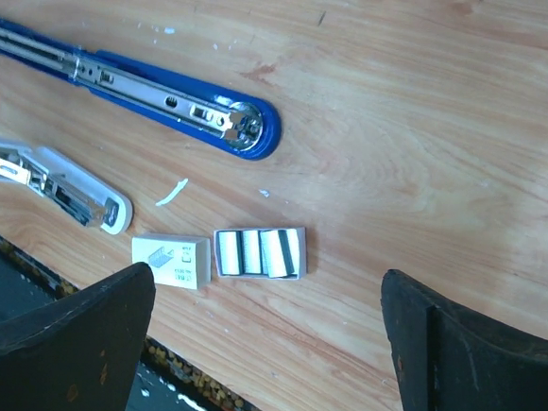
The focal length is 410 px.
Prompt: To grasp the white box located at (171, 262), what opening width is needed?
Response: 0.033 metres.

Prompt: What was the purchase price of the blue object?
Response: The photo cannot show its price.

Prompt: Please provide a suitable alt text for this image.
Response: Two dark gripper fingers extend over a wooden surface holding two open staplers, a small closed box and an open box of staples.

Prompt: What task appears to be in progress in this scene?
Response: Possibly refilling a stapler.

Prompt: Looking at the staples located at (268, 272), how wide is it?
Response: 0.031 metres.

